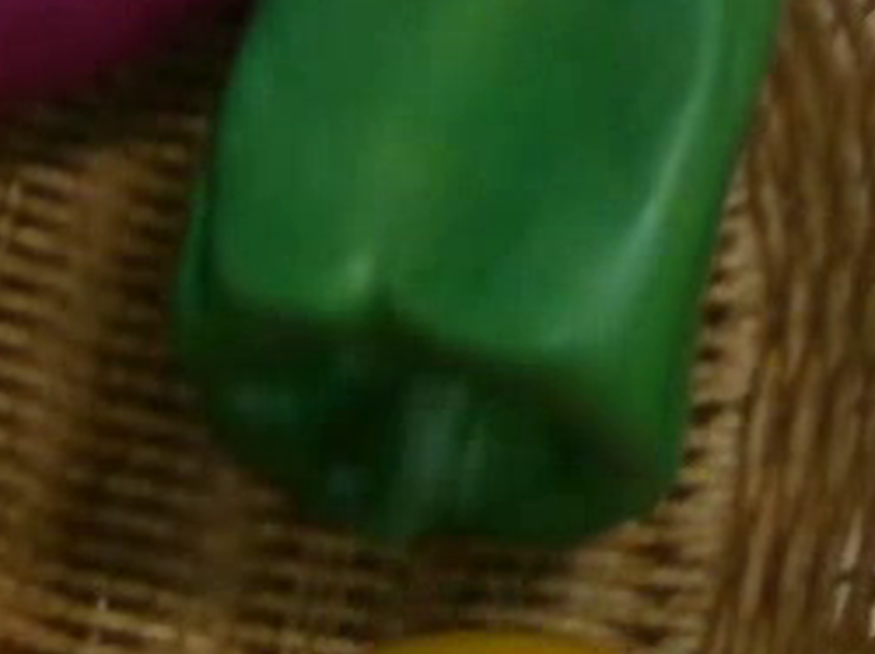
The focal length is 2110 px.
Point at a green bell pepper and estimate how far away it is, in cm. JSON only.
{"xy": [505, 61], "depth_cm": 23.5}
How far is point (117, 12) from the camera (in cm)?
28.6
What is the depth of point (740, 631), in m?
0.274
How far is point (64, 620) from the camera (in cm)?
29.3
